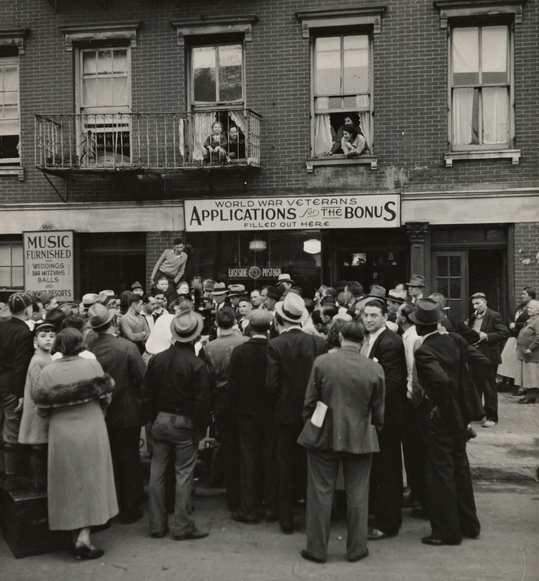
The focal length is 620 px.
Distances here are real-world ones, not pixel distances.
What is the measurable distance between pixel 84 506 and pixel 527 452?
5.46 m

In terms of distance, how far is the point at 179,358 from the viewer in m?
5.69

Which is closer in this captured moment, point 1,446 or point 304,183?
point 1,446

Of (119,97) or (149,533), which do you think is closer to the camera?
(149,533)

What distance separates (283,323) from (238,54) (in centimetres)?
839

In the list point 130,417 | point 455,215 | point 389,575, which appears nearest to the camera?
point 389,575

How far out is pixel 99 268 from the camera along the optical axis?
525 inches

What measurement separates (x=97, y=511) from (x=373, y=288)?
484 cm

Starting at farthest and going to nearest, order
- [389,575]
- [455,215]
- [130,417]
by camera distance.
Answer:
[455,215]
[130,417]
[389,575]

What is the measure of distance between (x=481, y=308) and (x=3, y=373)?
693 centimetres

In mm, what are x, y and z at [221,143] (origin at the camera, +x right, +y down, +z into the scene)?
(-951, -2891, 12219)

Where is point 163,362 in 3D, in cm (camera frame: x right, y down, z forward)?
(-97, 65, 568)

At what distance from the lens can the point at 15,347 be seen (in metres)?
6.20

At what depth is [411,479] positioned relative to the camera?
6262 millimetres

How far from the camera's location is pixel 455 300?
12.2 m

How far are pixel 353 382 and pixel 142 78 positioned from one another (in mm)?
9813

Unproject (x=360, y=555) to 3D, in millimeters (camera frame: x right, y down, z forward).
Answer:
(752, 2177, 5098)

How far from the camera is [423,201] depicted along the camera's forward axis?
39.1 ft

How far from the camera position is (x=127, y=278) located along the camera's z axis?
1323cm

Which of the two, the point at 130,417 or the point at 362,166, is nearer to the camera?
the point at 130,417

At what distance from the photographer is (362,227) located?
474 inches

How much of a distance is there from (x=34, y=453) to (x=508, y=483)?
5153 mm

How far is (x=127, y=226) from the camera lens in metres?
12.9
